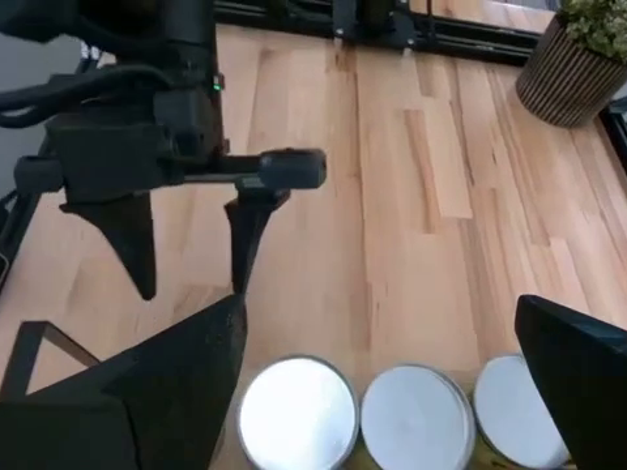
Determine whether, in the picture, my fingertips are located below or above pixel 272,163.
below
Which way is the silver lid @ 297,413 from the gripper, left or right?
left
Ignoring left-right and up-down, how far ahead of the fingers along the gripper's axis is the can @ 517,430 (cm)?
approx. 10.0 cm
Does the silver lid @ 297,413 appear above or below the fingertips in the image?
below
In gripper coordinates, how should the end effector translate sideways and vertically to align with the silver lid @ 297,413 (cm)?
3.9 cm to the left and 11.9 cm down
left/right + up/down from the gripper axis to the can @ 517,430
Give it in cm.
9.1 cm to the right and 14.2 cm down
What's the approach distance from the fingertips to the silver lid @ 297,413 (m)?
approx. 0.090 m
